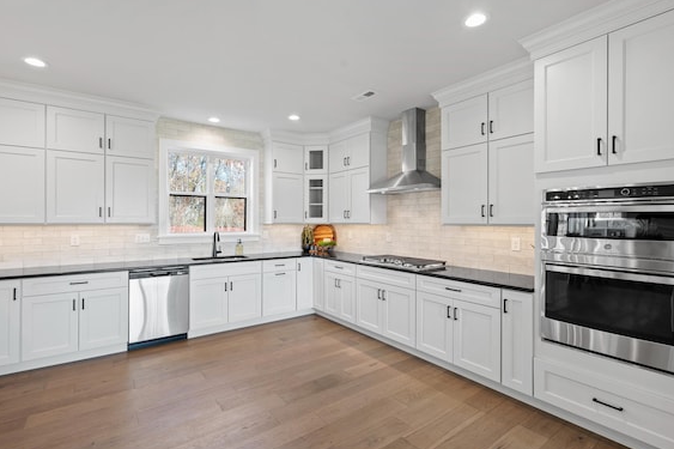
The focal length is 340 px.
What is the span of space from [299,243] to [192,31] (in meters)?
3.64

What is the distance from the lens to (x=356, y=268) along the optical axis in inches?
169

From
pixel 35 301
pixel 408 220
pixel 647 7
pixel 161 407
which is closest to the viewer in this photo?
pixel 647 7

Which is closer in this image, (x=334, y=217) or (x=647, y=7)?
(x=647, y=7)

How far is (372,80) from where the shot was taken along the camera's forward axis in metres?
3.34

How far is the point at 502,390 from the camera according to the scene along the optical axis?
2859 mm

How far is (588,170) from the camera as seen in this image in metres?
2.37

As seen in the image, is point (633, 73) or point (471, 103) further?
point (471, 103)

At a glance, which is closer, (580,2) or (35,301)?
(580,2)

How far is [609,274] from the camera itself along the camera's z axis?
7.34 feet

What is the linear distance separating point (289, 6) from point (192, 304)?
329cm

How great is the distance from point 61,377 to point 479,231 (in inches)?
166

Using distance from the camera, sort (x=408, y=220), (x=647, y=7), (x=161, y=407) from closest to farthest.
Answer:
(x=647, y=7) → (x=161, y=407) → (x=408, y=220)

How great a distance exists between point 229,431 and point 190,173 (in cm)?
345

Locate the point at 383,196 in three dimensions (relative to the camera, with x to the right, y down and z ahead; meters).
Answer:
(0.62, -0.38, 4.68)

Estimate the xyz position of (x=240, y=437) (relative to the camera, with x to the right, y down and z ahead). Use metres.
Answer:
(-0.64, 1.39, 2.20)

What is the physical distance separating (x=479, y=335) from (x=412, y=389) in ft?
2.37

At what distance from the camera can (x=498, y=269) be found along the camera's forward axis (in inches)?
137

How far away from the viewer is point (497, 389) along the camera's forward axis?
9.50 feet

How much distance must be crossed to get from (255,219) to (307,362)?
8.05ft

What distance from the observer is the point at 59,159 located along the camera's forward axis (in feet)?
11.3

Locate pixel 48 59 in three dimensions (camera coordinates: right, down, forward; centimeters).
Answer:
(-241, -138, 273)

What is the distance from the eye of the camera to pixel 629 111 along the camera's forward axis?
7.20ft
